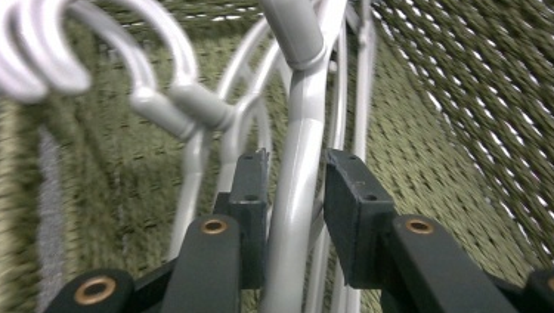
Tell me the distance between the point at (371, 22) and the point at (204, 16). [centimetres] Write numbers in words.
fourteen centimetres
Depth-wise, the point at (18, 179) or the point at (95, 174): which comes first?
the point at (18, 179)
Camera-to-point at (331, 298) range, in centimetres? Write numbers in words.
eighteen centimetres
